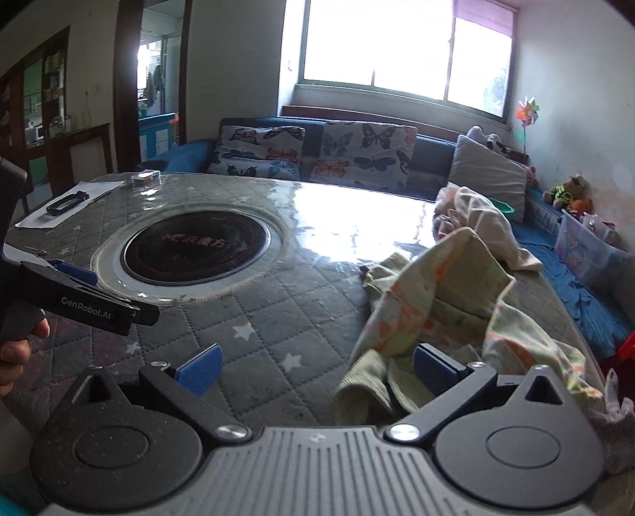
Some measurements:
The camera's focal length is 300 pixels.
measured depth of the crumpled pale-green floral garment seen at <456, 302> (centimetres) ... 30.1
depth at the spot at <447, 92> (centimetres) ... 216.9
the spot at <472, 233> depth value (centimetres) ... 32.2
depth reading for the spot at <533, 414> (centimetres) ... 5.2
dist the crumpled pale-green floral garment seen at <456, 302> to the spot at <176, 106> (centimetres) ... 444.5
